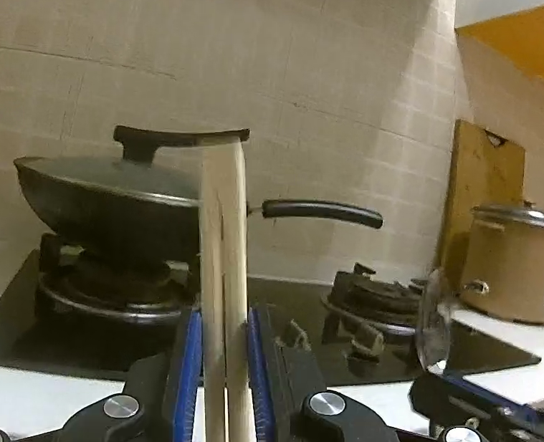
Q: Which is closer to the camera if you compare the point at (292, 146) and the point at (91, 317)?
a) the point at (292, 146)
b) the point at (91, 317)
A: b
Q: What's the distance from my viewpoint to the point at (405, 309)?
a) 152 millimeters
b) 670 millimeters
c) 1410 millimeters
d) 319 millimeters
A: b
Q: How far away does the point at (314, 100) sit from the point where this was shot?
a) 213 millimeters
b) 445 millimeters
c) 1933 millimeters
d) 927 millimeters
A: d
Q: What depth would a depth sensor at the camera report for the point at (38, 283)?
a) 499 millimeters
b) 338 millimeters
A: a
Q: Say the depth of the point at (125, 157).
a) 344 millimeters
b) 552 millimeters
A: b
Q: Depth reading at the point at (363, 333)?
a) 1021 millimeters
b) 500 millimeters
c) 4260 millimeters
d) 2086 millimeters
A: b
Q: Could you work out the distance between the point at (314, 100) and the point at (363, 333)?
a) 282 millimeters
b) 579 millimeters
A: b
